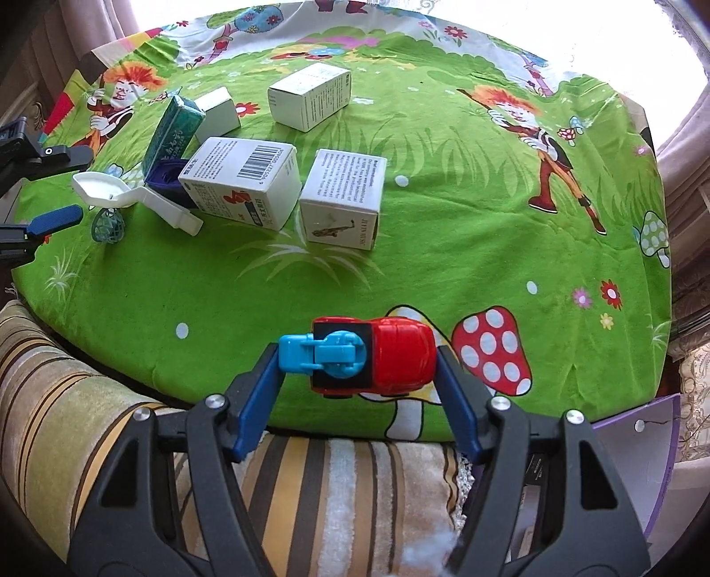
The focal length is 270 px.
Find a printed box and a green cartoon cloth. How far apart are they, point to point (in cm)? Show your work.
Printed box: pixel (344, 199), depth ≈ 13.0 cm
Green cartoon cloth: pixel (443, 231), depth ≈ 17.5 cm
Gap in the image plane ≈ 6.4 cm
Depth gap = 17.5 − 13.0 = 4.5 cm
Total distance = √(gap in the image plane² + depth gap²) = √(6.4² + 4.5²) = 7.8 cm
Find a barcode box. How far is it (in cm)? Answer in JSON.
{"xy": [242, 187], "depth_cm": 13.1}
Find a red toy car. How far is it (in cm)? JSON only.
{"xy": [394, 360], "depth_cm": 9.8}
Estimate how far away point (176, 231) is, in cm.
16.2
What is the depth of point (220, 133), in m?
0.203
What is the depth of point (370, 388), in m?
0.098
